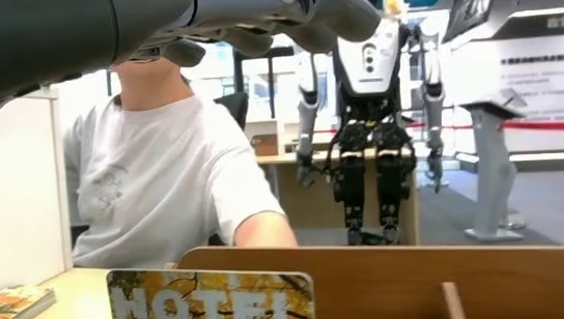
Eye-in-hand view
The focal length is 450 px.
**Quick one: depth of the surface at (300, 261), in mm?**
About 166 millimetres.

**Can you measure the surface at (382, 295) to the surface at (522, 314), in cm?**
Somewhere around 4.5 centimetres.

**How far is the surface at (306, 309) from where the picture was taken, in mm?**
It's 112 millimetres away.

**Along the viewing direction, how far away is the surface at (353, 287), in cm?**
About 16.4 centimetres.

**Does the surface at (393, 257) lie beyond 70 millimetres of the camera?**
yes

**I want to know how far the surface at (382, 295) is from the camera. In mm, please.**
163 millimetres.

